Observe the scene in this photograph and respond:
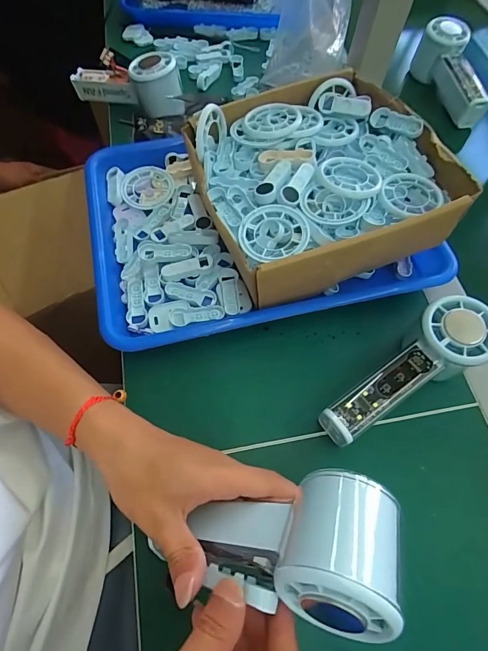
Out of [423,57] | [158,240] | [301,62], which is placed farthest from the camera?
[423,57]

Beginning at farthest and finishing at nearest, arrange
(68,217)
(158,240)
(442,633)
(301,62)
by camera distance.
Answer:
(68,217)
(301,62)
(158,240)
(442,633)

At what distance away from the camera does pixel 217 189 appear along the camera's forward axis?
339 millimetres

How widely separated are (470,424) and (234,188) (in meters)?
0.29

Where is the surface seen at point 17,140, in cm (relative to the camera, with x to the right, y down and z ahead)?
(-86.7, -70.8, 139.5)

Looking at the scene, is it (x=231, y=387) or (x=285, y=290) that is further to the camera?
(x=231, y=387)

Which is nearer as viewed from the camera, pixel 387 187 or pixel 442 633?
pixel 442 633

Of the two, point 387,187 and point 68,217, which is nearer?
point 387,187

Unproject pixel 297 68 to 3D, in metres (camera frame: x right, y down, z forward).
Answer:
(0.067, -0.322, 0.465)

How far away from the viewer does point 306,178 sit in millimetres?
327

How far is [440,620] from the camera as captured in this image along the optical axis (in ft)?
0.87

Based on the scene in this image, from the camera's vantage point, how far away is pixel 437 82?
51.8cm

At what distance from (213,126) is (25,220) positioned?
1.467 ft

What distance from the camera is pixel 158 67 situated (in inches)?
16.85

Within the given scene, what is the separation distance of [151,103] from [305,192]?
26.5cm

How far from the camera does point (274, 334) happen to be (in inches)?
13.80

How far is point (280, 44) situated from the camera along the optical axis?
472mm

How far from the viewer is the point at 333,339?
13.77 inches

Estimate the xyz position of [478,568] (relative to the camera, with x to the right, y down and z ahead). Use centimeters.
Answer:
(17.8, 18.4, 28.4)

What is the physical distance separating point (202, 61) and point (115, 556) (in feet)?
2.02

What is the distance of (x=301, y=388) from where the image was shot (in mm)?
357

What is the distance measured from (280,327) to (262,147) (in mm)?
173

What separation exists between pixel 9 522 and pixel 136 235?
0.27 metres
